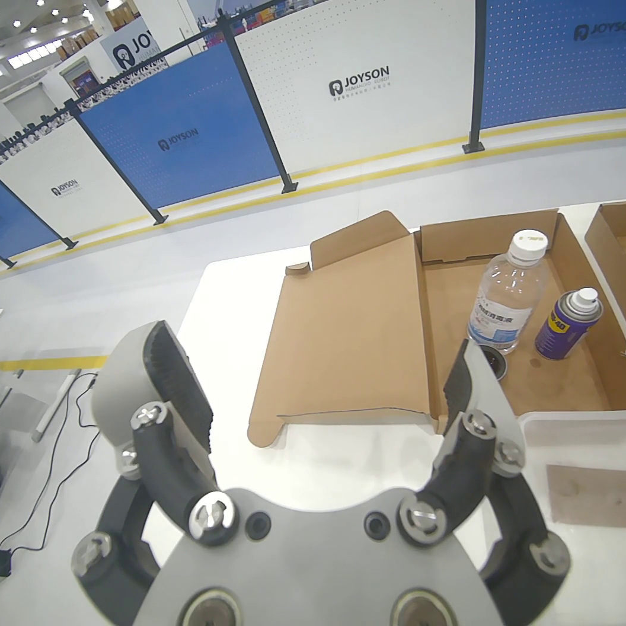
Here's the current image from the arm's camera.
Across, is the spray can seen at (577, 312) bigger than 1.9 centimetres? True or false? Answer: true
